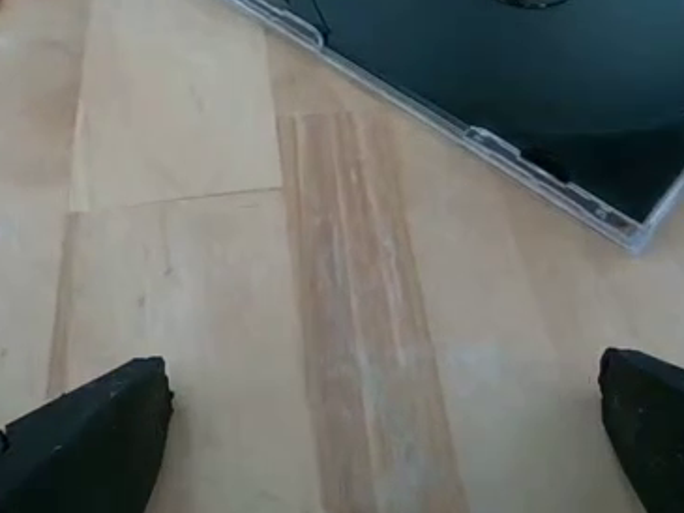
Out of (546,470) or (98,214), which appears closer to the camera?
(546,470)

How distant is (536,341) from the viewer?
12.2 centimetres

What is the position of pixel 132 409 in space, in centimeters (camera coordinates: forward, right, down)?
(9.0, -3.1, 2.3)

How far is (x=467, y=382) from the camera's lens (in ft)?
0.386

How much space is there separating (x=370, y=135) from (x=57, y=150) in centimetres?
7.6

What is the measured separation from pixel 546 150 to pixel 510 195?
1.5 centimetres

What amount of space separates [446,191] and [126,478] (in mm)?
89

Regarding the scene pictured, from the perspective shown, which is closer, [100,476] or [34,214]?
[100,476]

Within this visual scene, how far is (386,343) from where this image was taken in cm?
12.2

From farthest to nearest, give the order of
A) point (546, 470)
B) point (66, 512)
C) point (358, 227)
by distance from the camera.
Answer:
point (358, 227) → point (546, 470) → point (66, 512)

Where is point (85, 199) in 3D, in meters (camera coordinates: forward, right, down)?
(0.138, -0.059, -0.013)

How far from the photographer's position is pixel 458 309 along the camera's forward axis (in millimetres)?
125

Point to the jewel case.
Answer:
(546,49)

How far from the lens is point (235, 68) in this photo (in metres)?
0.156

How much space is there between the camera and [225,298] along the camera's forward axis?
0.126 m

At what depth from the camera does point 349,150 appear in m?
0.144

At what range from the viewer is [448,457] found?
0.111m

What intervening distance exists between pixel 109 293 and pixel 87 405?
0.049 metres
